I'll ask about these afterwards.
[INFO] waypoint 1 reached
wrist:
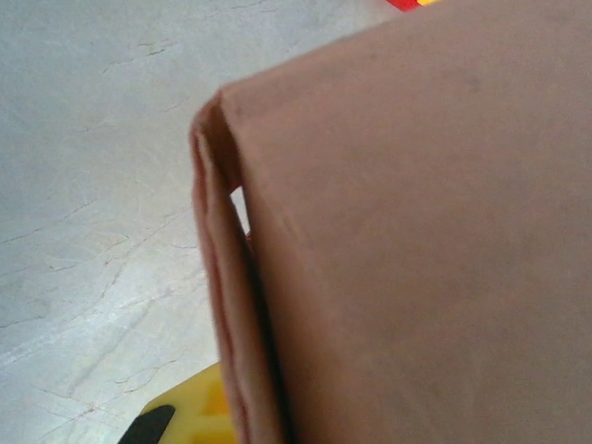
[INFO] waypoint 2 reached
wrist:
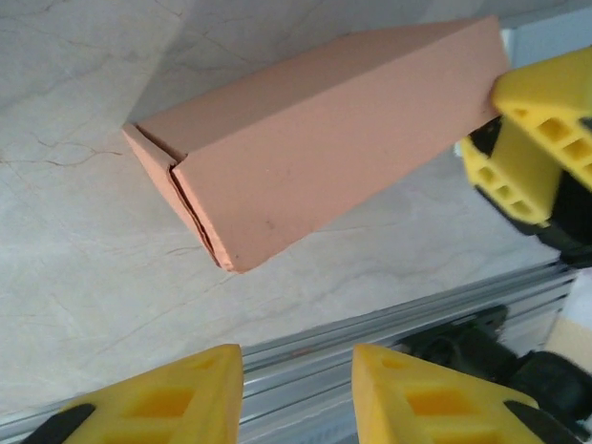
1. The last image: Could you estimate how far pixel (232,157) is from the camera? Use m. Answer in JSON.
{"value_m": 0.113}
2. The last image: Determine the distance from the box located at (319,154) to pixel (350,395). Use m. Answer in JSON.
{"value_m": 0.342}
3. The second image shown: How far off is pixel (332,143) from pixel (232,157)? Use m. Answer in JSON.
{"value_m": 0.036}
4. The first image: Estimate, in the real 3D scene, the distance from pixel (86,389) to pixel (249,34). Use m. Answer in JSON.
{"value_m": 0.220}
